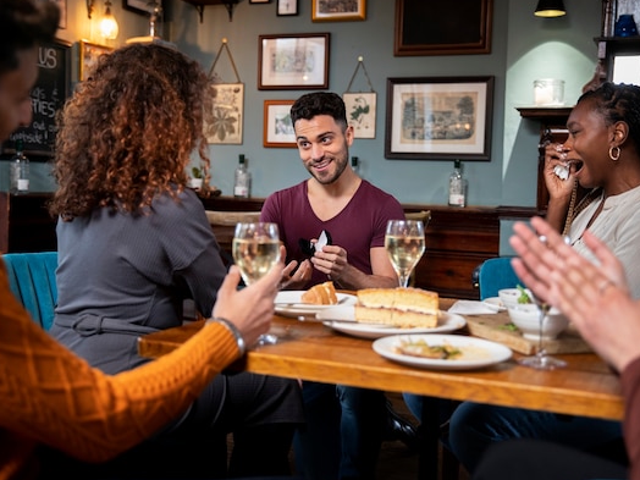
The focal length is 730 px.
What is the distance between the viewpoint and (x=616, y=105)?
2261 mm

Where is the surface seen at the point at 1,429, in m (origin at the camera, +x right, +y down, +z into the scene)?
(-0.46, 0.27, 1.07)

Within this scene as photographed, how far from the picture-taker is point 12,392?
0.94 metres

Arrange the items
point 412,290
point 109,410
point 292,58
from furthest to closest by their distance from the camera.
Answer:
point 292,58 > point 412,290 > point 109,410

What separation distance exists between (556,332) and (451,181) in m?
3.97

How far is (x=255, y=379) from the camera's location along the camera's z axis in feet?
5.43

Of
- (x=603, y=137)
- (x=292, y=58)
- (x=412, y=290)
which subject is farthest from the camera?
(x=292, y=58)

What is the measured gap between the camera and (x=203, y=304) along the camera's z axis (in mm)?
1651

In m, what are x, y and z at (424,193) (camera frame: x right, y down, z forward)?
(0.77, -0.34, 5.39)

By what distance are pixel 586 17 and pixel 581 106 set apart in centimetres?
258

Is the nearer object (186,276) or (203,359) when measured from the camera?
(203,359)

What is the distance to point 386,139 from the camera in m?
5.45

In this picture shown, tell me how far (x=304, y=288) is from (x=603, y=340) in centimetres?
142

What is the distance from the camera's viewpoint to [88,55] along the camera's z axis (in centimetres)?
529

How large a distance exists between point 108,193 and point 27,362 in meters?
0.74

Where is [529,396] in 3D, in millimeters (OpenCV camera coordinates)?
(322, 240, 1123)

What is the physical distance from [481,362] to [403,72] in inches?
176

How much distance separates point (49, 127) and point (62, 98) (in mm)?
237

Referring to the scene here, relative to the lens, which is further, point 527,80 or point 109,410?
point 527,80

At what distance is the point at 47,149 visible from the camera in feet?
16.8

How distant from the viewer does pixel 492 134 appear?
203 inches

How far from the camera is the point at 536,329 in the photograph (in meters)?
1.35

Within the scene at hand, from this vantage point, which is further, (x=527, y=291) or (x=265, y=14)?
(x=265, y=14)
